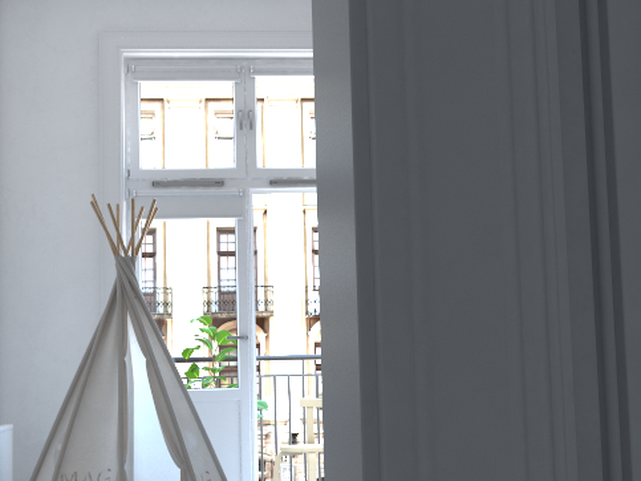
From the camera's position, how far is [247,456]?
236 inches

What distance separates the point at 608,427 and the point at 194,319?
5.44 metres

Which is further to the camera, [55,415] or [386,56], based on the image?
[55,415]

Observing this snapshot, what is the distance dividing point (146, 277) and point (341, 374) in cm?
539

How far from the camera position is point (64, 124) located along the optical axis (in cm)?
597

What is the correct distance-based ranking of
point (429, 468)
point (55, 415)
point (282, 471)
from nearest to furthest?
point (429, 468), point (55, 415), point (282, 471)

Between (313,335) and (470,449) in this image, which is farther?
(313,335)

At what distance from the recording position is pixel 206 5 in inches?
241

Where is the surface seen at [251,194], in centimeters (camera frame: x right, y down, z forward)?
(-36, -24, 620)

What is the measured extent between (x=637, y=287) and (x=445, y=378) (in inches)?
5.0

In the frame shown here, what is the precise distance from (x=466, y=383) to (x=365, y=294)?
77 mm

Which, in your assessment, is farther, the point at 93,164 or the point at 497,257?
the point at 93,164

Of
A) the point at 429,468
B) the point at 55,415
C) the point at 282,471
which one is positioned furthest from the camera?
the point at 282,471

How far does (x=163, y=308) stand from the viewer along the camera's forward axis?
19.9 ft

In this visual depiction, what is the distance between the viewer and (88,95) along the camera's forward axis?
600 cm

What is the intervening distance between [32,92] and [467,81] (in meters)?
5.56

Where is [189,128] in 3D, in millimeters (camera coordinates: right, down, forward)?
(-691, -589, 6176)

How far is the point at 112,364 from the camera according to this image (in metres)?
5.13

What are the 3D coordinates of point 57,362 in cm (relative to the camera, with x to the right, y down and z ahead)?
(-131, 61, 583)

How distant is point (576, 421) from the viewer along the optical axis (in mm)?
711

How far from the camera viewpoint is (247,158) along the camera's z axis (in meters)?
6.18

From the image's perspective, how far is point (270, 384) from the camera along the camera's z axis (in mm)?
28247

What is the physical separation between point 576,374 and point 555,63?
0.61 feet
